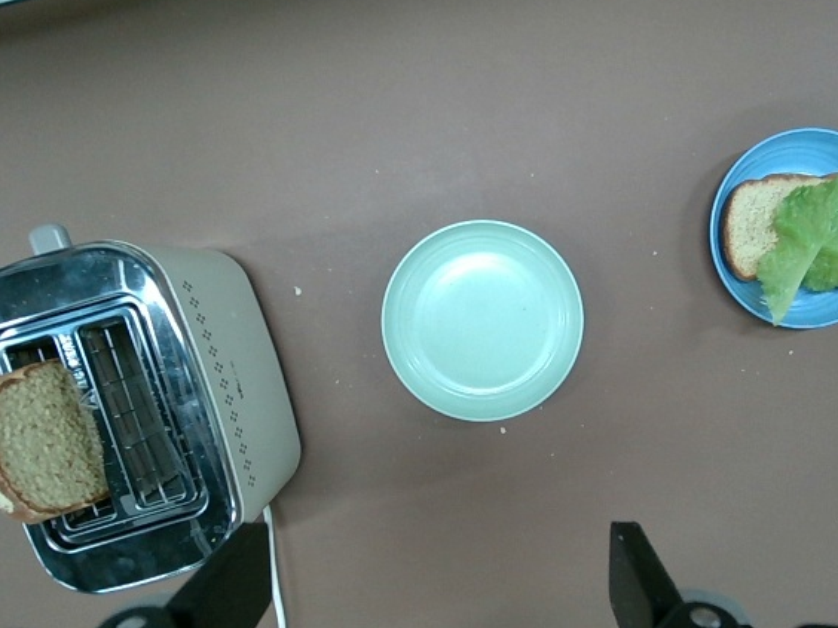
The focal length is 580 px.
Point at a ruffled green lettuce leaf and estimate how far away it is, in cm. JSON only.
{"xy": [829, 229], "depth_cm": 54.4}
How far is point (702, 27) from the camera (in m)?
0.58
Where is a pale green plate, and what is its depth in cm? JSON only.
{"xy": [485, 319], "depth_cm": 58.5}
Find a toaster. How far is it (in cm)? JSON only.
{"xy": [225, 385], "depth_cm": 44.3}
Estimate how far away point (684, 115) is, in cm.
58.2
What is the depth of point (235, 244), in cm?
58.1
